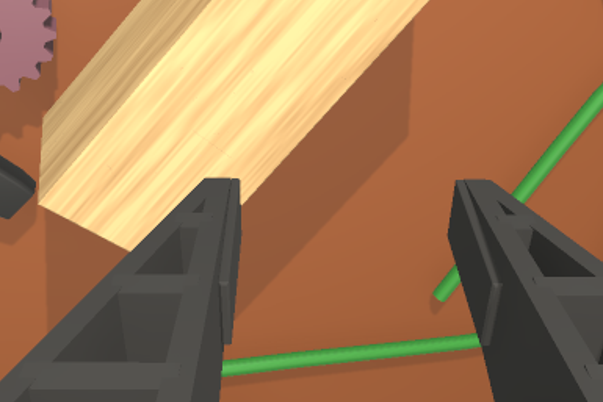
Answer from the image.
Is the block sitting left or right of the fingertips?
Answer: left
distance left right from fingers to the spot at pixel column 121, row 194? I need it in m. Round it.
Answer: 0.06 left
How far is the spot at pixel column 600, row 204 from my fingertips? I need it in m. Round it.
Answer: 0.26
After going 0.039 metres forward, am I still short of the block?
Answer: Yes.
